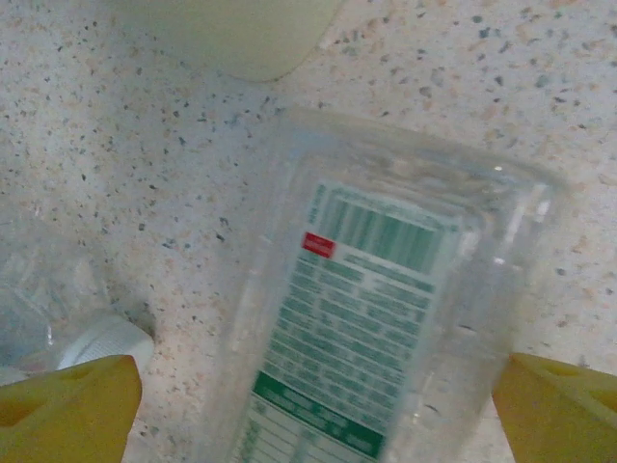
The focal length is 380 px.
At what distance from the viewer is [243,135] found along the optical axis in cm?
13.9

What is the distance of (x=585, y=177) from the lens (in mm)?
102

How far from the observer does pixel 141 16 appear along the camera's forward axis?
15.2 cm

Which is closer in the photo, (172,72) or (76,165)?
(172,72)

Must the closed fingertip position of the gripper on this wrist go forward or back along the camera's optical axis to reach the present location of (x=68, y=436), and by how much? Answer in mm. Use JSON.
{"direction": "back", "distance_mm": 25}

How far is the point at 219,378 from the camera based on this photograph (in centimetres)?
15.0

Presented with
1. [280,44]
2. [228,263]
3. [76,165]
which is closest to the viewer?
[280,44]

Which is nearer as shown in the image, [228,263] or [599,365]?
[599,365]

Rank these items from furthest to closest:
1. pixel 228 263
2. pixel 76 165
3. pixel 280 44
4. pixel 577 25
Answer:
pixel 76 165 > pixel 228 263 > pixel 280 44 > pixel 577 25

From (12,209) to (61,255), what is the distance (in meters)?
0.041

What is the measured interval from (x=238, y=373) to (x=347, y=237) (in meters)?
0.070

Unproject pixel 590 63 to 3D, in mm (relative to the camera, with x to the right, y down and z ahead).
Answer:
(75, -46, 100)

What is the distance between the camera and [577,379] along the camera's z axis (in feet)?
0.247

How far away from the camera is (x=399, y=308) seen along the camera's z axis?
0.400 feet

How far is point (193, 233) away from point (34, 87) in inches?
4.43

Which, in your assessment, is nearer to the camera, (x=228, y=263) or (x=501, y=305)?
(x=501, y=305)

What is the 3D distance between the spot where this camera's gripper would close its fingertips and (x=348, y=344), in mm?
37

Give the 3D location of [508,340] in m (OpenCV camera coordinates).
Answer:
(0.059, 0.031, 0.112)

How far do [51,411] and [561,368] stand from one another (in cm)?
10.1

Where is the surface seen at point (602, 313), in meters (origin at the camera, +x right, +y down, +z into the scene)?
(0.080, 0.022, 0.103)

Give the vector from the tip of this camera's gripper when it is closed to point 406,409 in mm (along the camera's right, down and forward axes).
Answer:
(30, 23, 31)

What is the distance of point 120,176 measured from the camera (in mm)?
161

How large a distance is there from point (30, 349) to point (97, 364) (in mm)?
146

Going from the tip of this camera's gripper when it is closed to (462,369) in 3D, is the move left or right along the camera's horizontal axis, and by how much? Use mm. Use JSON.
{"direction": "right", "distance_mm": 46}

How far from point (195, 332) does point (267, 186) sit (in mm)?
67

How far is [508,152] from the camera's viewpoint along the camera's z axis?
108 millimetres

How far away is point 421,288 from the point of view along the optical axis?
119 mm
